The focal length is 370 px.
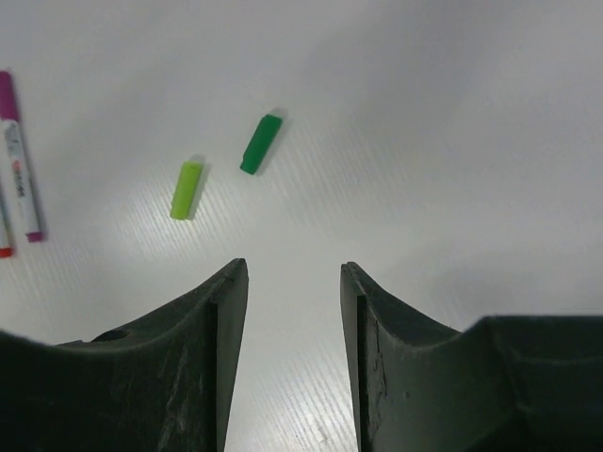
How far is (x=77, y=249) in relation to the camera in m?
0.29

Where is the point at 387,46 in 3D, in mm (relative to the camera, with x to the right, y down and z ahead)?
(50, -111, 231)

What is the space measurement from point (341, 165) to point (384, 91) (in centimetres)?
5.3

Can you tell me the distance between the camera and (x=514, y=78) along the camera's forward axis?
0.706ft

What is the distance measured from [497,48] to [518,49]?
0.01 m

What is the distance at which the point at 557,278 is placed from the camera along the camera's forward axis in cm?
21.2

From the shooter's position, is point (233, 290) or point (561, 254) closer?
point (233, 290)

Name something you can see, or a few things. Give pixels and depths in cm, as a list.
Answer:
- dark green cap (261, 143): 24.5 cm
- light green cap (187, 188): 25.8 cm

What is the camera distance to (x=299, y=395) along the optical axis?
249mm

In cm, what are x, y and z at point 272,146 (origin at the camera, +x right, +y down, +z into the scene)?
(-2.4, -5.2, 25.0)

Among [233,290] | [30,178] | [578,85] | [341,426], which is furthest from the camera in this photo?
[30,178]

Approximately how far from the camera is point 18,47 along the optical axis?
0.30 meters

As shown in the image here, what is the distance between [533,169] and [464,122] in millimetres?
48

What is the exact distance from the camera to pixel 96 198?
283 mm

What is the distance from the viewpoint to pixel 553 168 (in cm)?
21.2

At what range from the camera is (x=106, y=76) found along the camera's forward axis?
27.8 cm

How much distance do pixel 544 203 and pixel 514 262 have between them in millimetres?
38

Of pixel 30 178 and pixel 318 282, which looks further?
pixel 30 178
